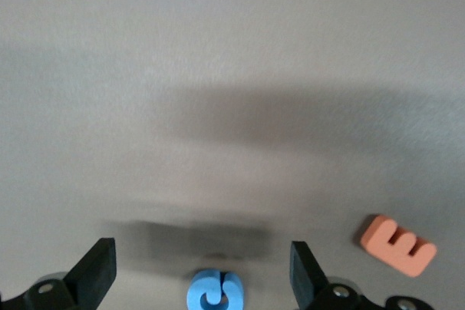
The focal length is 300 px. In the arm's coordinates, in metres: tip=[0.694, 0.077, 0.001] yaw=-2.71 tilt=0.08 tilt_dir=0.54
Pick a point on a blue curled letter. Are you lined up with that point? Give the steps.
Blue curled letter: pixel (206, 291)
Going straight down, the gripper lands at: (204, 250)
Offset right in the image ≈ 0.001 m
Offset up in the image ≈ -0.021 m
Image right, in the arm's axes = (cos(yaw), sin(yaw)) = (cos(-2.71), sin(-2.71)) = (-0.908, -0.418)
Image up, in the arm's axes = (-sin(yaw), cos(yaw)) = (0.418, -0.908)
Move = offset right * image right + offset up * image up = 0.001 * (-0.908, -0.418) + (-0.021) * (0.418, -0.908) = (-0.010, 0.019) m
Target = tip + move = (0.694, 0.077) + (-0.010, 0.019) = (0.684, 0.096) m
Distance to move = sqrt((-0.010)^2 + 0.019^2) = 0.021 m
Lined up (within 0.02 m)? 0.021 >= 0.02, so no
